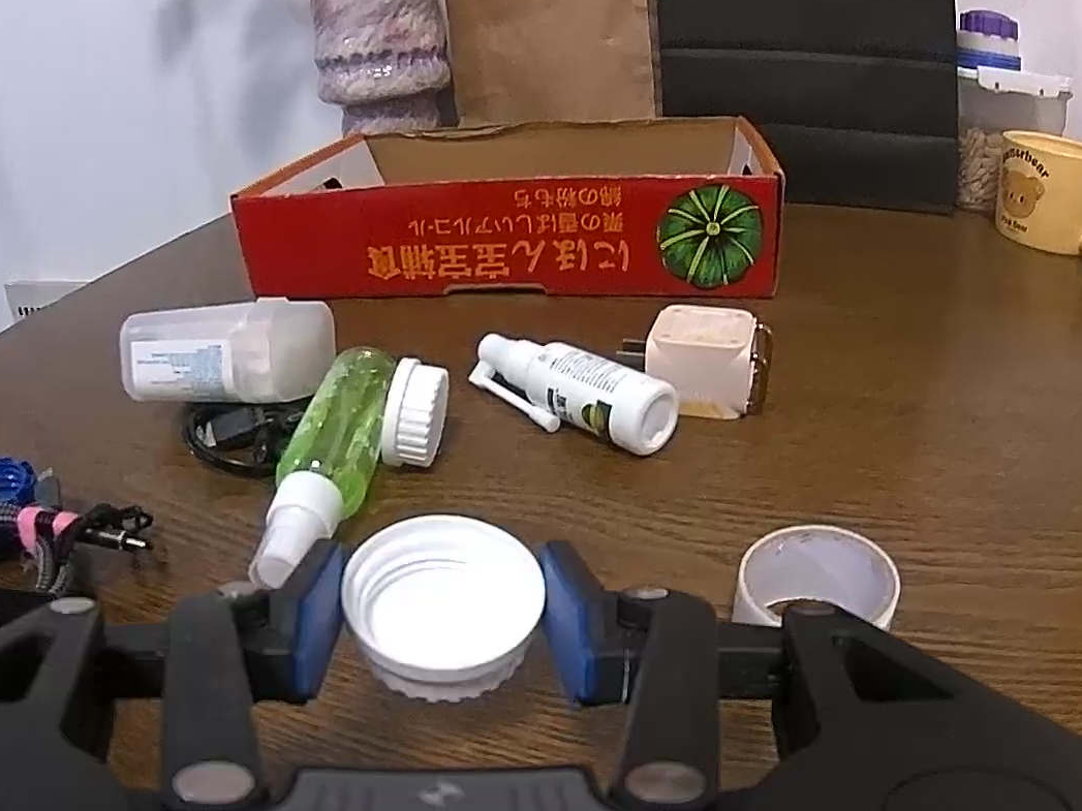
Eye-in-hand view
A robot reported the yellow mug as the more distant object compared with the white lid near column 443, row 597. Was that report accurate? yes
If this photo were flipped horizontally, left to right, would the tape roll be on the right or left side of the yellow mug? right
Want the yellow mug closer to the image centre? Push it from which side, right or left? right
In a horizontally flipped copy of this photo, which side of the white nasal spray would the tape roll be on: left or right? left
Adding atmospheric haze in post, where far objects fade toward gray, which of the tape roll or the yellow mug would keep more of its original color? the tape roll
